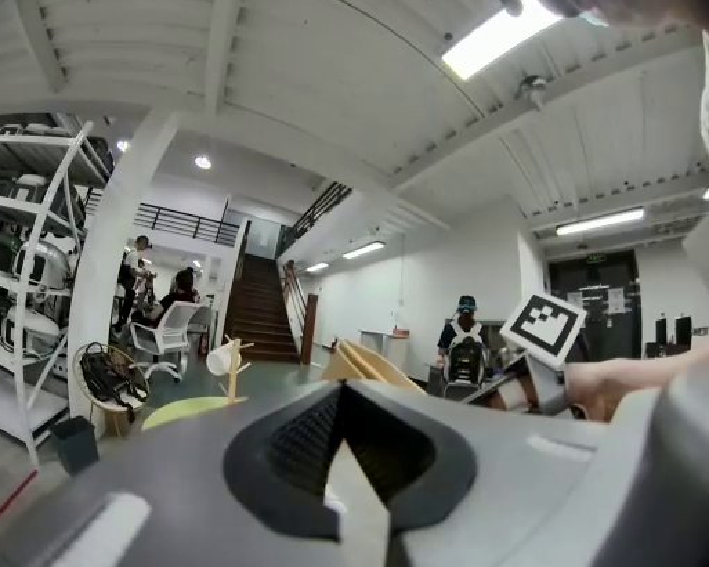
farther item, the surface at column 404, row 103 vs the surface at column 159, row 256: surface at column 159, row 256
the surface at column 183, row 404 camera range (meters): 0.62
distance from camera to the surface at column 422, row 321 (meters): 3.18
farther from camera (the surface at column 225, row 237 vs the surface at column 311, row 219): surface at column 225, row 237
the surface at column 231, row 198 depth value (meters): 6.66
